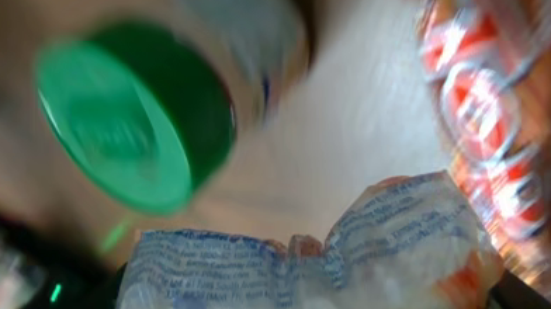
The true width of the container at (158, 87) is 5 centimeters.
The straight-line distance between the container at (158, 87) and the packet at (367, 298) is 8 centimeters.
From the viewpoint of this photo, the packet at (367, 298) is 7 centimeters away.
